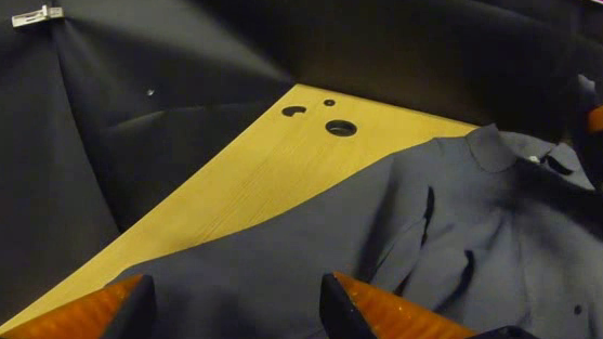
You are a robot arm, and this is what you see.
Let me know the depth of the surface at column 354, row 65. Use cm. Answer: It's 60.6 centimetres away.
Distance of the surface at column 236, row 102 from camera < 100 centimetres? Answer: yes
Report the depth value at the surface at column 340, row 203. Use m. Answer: 0.413 metres from the camera.
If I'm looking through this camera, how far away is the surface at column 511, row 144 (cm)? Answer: That's 52.7 centimetres.
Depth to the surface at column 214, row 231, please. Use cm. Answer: Maybe 35.7 centimetres.
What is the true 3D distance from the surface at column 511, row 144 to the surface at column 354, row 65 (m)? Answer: My estimate is 0.330 metres.
